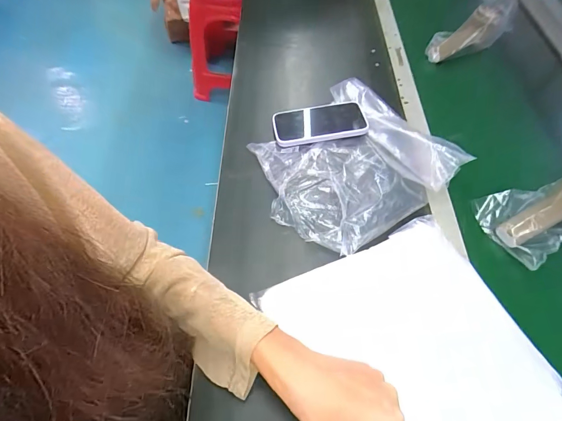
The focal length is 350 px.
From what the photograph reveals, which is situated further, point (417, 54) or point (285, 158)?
point (417, 54)

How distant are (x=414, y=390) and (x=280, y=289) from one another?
7.32 inches

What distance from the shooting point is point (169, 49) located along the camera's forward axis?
1.807m

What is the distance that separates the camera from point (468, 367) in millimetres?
385

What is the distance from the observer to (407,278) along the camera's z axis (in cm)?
43.8

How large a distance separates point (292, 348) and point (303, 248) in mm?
175

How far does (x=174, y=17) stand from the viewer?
5.415ft

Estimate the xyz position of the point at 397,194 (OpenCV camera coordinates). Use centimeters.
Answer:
(16.1, -2.2, 48.1)

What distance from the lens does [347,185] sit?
1.647ft

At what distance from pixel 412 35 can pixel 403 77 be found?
2.013 feet

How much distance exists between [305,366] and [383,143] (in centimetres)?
37.0

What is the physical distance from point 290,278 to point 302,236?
6.6cm

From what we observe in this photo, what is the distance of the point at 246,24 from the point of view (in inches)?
31.37

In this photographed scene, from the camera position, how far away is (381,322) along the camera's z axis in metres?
0.427

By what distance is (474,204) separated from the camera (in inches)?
18.90

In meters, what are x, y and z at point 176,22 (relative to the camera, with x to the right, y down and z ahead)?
(-0.498, -0.898, 1.664)

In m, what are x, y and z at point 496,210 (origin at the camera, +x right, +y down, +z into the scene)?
(0.286, 0.000, 0.463)

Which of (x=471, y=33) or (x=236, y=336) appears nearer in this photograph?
(x=236, y=336)

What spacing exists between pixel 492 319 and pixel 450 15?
101.1 cm

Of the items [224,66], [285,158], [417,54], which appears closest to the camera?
[285,158]

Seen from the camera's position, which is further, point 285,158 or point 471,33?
point 471,33

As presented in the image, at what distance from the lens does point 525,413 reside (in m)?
0.344

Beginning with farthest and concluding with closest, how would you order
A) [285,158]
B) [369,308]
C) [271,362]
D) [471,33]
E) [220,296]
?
[471,33]
[285,158]
[369,308]
[220,296]
[271,362]
